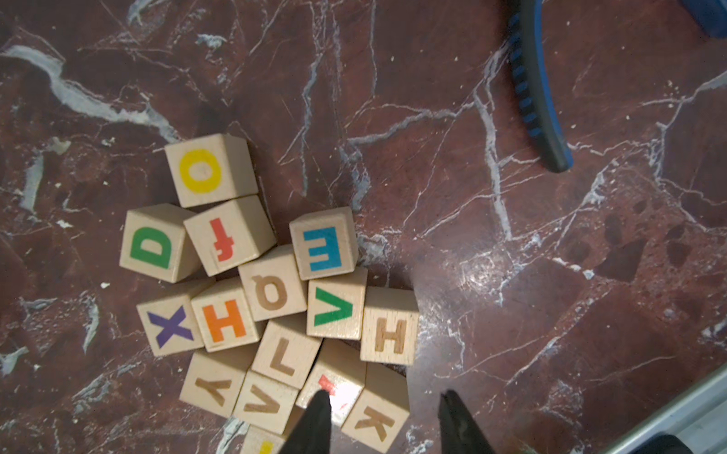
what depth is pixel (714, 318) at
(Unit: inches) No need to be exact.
7 inches

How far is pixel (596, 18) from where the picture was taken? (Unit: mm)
159 millimeters

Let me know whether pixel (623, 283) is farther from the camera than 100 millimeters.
Yes

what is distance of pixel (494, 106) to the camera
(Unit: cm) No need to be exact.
17 centimeters

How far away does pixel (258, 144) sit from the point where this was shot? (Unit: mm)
183 millimeters

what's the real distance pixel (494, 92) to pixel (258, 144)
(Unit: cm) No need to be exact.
14 centimeters

